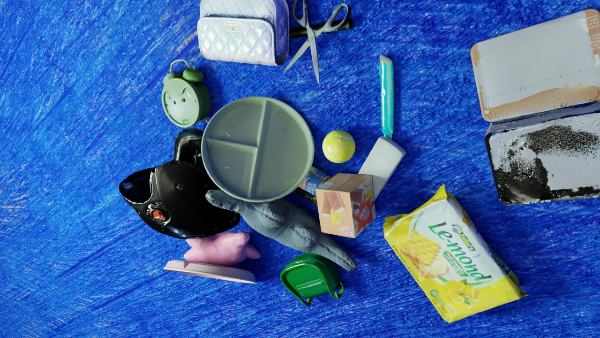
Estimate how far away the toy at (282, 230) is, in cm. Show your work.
Opposite edges: (208, 191), (357, 266)
Real size ~ 36.2 cm
Apparent size = sqrt((357 - 208)**2 + (266 - 191)**2) = 167 px
Focal length ~ 430 px
Distance = focal length * real size / apparent size = 430 * 36.2 / 167 = 93.2 cm
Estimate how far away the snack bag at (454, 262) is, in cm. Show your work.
Opposite edges: (385, 218), (526, 294)
Real size ~ 30.1 cm
Apparent size = sqrt((526 - 385)**2 + (294 - 218)**2) = 160 px
Distance = focal length * real size / apparent size = 430 * 30.1 / 160 = 80.9 cm
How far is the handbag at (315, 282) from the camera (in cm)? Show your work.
Opposite edges: (280, 279), (340, 279)
Real size ~ 13.9 cm
Apparent size = 340 - 280 = 60 px
Distance = focal length * real size / apparent size = 430 * 13.9 / 60 = 99.6 cm
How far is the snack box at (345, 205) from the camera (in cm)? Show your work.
Opposite edges: (345, 173), (345, 237)
Real size ~ 12.5 cm
Apparent size = 237 - 173 = 64 px
Distance = focal length * real size / apparent size = 430 * 12.5 / 64 = 84.0 cm
